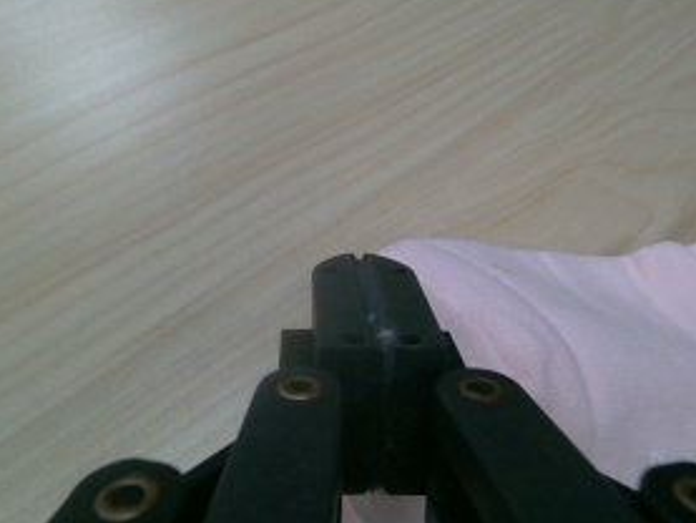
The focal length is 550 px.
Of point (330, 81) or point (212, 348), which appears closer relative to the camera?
point (212, 348)

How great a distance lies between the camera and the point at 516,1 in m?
0.227

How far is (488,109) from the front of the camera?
0.629ft

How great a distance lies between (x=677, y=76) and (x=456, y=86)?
0.289 ft

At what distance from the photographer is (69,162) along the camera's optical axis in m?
0.157

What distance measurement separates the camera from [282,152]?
0.170 meters

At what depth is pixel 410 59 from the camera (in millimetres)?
200

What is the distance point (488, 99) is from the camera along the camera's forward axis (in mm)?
194

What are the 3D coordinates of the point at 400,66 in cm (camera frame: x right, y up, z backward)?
(1.8, 7.0, -19.8)

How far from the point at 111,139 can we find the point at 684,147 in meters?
0.190

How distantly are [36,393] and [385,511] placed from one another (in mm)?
86

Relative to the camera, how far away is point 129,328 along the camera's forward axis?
13.3 centimetres

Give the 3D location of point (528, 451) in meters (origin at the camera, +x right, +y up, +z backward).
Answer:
(0.020, -0.021, -0.061)

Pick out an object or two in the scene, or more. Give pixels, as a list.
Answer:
- sock (641,343)

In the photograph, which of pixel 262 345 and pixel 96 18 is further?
pixel 96 18

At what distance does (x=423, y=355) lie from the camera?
0.078 m

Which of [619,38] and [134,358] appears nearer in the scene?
[134,358]

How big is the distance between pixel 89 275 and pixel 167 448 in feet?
0.168
